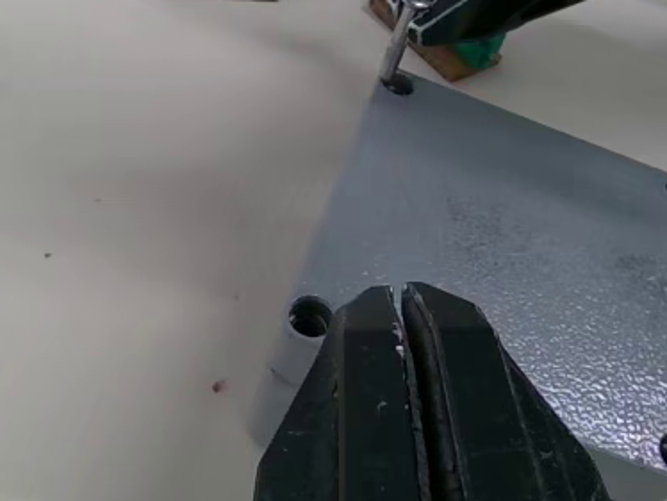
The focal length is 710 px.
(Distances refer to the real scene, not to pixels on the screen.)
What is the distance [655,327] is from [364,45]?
0.15 meters

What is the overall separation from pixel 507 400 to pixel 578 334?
64 mm

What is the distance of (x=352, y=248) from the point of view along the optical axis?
12.7 cm

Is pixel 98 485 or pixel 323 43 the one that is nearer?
pixel 98 485

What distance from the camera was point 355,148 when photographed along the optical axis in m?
0.14

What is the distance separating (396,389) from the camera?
0.07 metres

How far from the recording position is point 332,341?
79 mm

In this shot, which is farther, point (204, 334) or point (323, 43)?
point (323, 43)

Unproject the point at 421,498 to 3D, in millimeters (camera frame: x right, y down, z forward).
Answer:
(8, 21, 61)

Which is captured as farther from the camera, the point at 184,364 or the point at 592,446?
the point at 184,364

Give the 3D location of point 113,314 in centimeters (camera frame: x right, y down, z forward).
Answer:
(-5.3, 1.5, 16.9)

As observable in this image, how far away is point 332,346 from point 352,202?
5.9 centimetres

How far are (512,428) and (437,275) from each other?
0.07 m

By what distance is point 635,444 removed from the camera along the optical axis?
11.5 centimetres

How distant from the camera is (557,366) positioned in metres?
0.12

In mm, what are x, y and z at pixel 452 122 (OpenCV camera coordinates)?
(25, -27, 147)

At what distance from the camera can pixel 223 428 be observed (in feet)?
0.52

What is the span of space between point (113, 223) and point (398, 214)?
87 mm

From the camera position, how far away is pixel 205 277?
18.0 centimetres

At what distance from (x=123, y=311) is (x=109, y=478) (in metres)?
0.04

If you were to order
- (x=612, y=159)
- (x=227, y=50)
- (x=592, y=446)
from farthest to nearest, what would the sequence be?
(x=227, y=50) → (x=612, y=159) → (x=592, y=446)

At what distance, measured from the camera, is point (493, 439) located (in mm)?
63

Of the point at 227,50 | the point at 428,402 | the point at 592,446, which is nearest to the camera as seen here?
the point at 428,402
